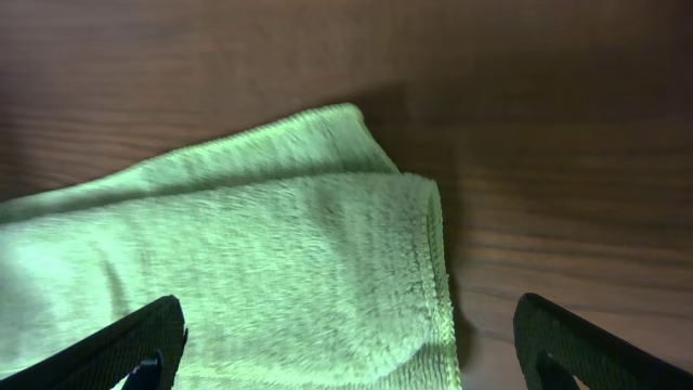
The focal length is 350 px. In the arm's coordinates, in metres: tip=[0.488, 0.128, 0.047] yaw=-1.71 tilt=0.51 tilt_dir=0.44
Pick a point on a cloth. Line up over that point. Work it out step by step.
Cloth: pixel (271, 223)
Where the gripper would land: (375, 283)
Offset right in the picture ≈ -0.043 m
Offset up in the picture ≈ 0.021 m
Picture right, in the arm's axes = (cos(yaw), sin(yaw)) = (cos(-1.71), sin(-1.71)) = (-0.139, -0.990)
Picture up, in the arm's axes = (-sin(yaw), cos(yaw)) = (0.990, -0.139)
Move = offset right × picture right + offset up × picture up = -0.043 × (-0.139, -0.990) + 0.021 × (0.990, -0.139) = (0.027, 0.040) m
New position = tip + move = (0.488, 0.128) + (0.027, 0.040) = (0.515, 0.168) m
Distance to move = √(0.027² + 0.040²) = 0.048 m
Lined up before the move (within 0.02 m)? 0.048 ≥ 0.02, so no
